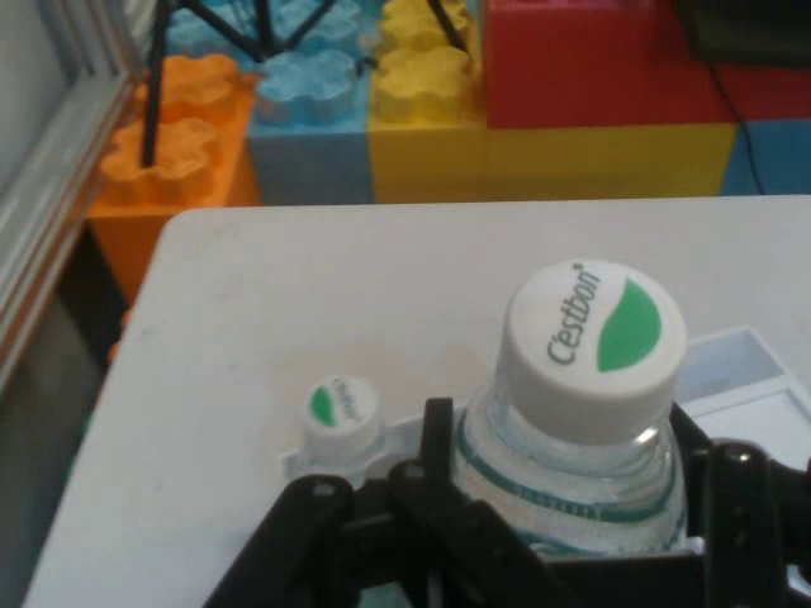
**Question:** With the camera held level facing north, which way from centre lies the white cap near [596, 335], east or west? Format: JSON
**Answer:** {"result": "east"}

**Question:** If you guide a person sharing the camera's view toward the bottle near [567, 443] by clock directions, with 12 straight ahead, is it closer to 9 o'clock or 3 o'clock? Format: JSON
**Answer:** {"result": "3 o'clock"}

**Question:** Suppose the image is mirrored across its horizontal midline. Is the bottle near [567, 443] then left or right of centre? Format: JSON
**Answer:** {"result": "right"}

